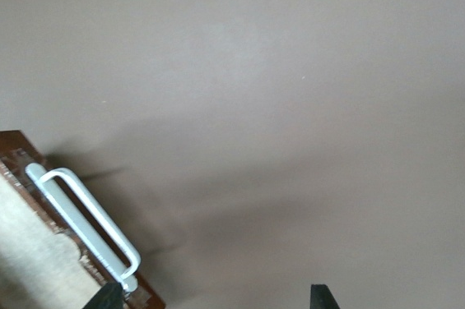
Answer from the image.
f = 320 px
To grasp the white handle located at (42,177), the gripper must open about 4.3 cm.
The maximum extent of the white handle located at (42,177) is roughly 17.0 cm.
